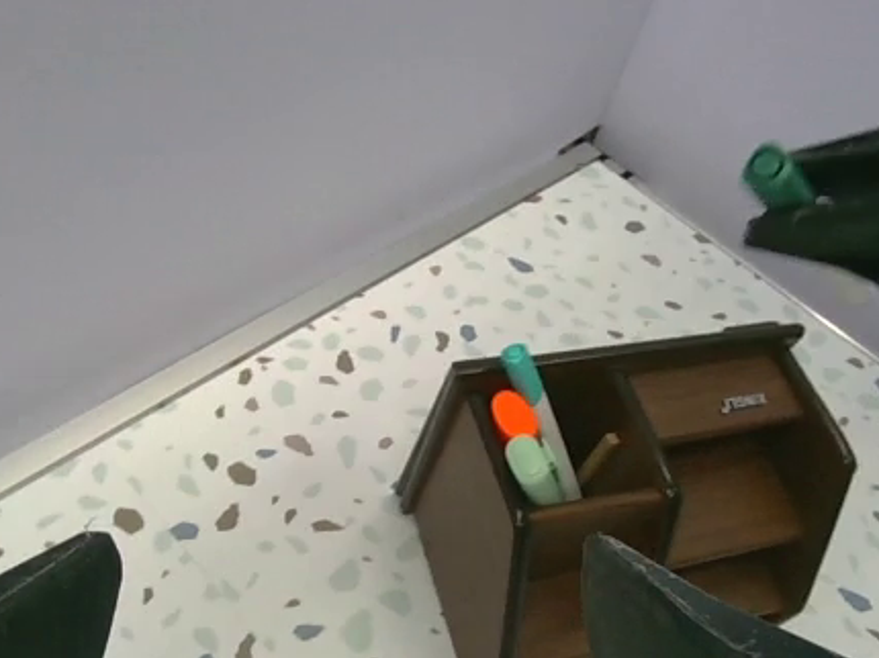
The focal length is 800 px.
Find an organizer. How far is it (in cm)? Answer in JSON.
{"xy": [644, 499], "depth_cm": 36.0}
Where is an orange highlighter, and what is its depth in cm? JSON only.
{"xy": [514, 411], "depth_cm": 35.2}
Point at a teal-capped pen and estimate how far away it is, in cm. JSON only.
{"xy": [522, 366], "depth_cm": 35.6}
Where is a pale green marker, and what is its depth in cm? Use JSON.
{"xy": [536, 468], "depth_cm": 32.9}
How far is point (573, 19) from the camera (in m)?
0.616
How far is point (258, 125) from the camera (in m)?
0.459
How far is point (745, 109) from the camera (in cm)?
66.3
